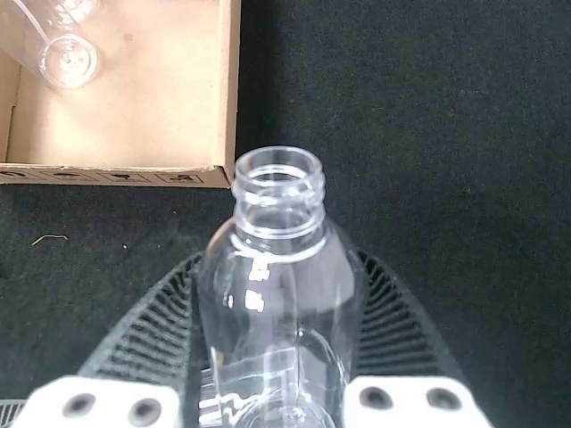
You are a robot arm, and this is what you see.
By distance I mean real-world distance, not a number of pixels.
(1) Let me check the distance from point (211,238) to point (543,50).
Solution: About 25.5 centimeters, straight-line.
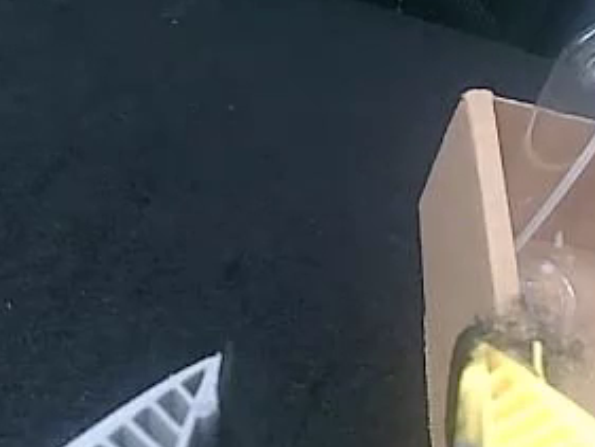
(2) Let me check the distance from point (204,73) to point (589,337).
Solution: About 17.2 centimeters, straight-line.
